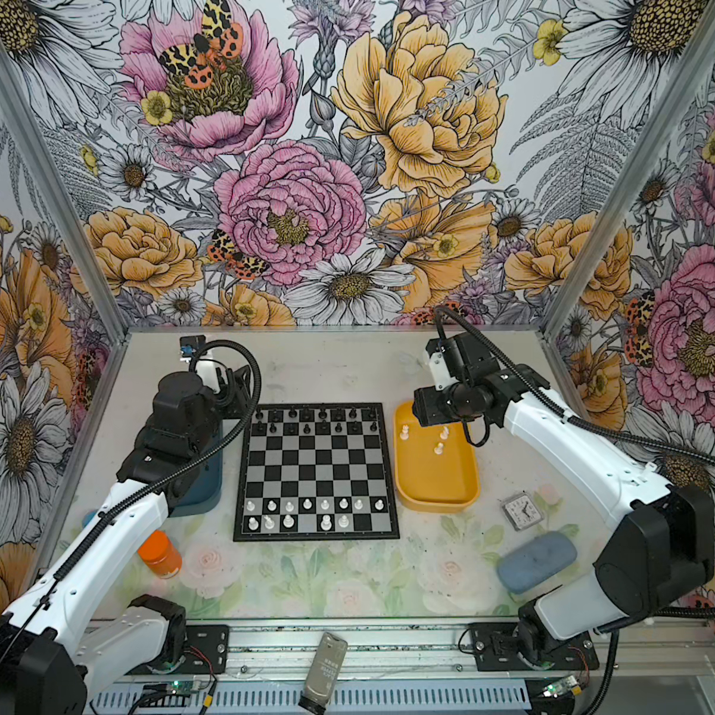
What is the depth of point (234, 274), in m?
1.14
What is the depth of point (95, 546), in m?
0.47
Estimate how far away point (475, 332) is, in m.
0.59
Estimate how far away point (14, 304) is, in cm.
84.8
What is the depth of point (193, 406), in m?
0.59
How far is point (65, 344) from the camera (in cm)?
102.9
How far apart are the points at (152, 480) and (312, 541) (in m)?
0.42
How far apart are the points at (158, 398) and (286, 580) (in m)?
0.46
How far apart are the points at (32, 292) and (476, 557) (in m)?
1.01
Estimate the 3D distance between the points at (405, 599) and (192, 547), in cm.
40.7
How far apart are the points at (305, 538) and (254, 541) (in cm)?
10.1
